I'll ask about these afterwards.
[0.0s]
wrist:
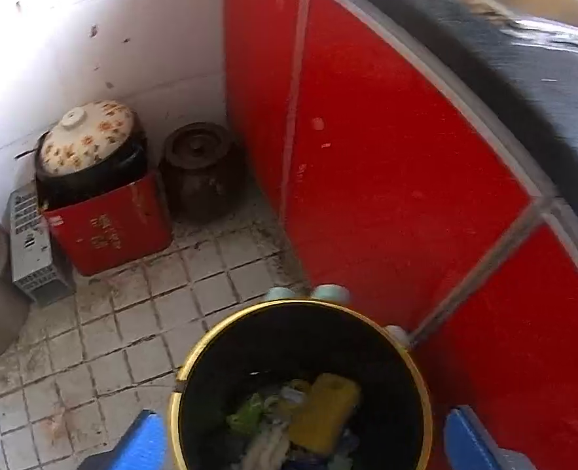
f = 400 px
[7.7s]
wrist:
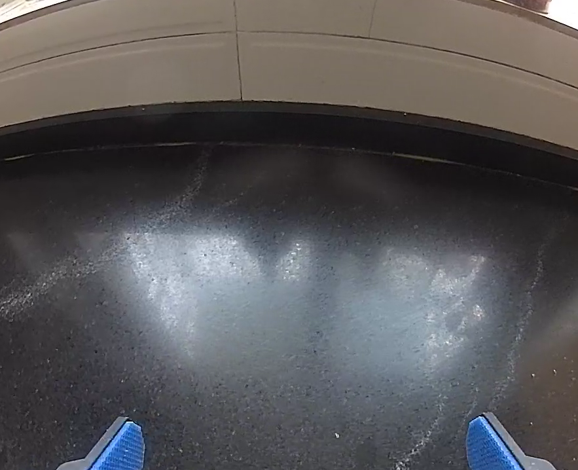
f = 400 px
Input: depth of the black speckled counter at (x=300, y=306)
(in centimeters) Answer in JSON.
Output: {"value_cm": 27.6}
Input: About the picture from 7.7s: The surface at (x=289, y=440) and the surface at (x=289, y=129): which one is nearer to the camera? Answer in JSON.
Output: {"value": "surface at (x=289, y=440)"}
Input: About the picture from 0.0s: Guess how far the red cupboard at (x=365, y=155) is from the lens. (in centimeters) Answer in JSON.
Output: {"value_cm": 45.4}
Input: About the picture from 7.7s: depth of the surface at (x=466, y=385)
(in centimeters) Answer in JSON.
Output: {"value_cm": 23.7}
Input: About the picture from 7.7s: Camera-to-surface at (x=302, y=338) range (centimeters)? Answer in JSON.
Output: {"value_cm": 26.1}
